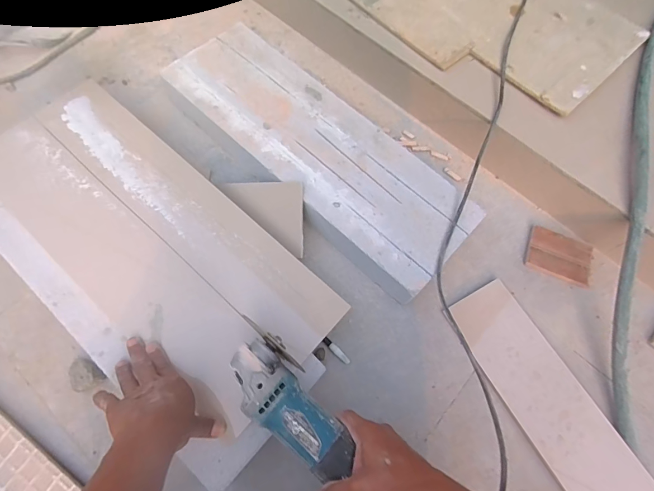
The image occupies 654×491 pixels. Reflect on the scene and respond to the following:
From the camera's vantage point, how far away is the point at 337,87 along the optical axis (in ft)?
2.481

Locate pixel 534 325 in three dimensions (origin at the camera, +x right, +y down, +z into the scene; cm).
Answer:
(33.3, 12.9, 59.0)

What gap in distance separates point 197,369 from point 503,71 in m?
0.694

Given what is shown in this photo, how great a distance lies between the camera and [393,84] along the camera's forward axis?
731mm

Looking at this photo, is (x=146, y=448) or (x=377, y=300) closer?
(x=146, y=448)

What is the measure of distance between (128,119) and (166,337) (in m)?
0.367

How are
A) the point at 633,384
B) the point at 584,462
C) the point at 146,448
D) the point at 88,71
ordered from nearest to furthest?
the point at 146,448 → the point at 584,462 → the point at 633,384 → the point at 88,71

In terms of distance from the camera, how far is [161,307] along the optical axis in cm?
50.5

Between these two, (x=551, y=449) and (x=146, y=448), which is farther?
(x=551, y=449)

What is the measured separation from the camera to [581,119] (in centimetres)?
61.2

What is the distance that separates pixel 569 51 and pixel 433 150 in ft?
0.988

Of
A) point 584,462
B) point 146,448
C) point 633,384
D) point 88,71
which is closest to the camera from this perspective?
point 146,448

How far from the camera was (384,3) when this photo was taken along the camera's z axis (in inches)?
27.93

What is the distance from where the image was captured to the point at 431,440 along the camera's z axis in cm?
53.3

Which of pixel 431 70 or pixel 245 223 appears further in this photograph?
pixel 431 70

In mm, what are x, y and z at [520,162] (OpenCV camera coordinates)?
(342, -147, 649)

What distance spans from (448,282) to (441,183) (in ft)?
0.543

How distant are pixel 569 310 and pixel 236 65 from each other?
0.723m

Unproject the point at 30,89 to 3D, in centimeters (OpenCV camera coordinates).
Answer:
(-58.0, -30.6, 71.9)

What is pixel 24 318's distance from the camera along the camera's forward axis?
562mm

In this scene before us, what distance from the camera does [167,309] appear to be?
504 mm

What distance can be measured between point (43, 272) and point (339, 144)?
18.99 inches

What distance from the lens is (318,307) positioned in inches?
20.54
